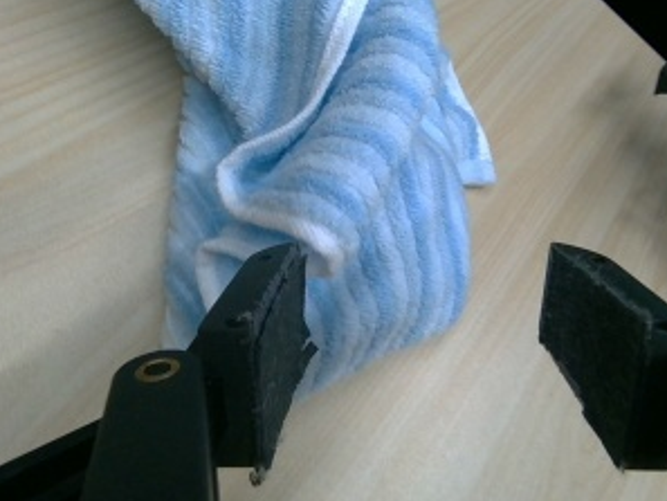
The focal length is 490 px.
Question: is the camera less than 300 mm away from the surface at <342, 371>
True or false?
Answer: true

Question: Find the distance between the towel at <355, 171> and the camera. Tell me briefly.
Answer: The camera sees the towel at <355, 171> at a depth of 118 mm.

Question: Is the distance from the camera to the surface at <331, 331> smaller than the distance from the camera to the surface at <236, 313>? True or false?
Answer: false

